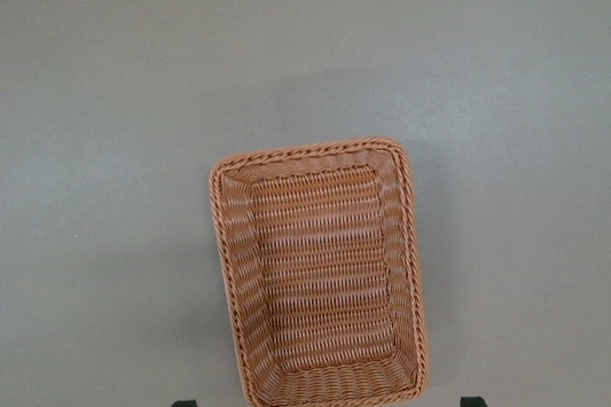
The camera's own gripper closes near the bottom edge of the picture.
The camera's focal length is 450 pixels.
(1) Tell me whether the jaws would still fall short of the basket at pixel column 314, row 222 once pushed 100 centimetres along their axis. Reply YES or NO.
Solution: NO
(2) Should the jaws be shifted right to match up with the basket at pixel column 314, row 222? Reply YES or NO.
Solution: NO
